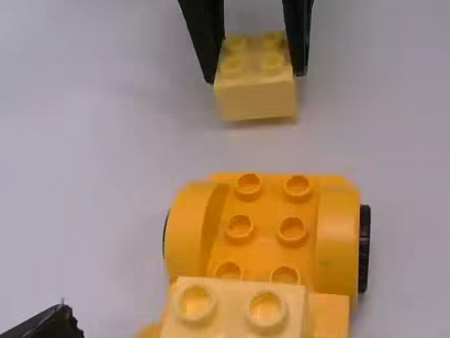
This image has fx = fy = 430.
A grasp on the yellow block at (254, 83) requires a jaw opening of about 1.2 in.
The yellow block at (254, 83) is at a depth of 6.7 in.
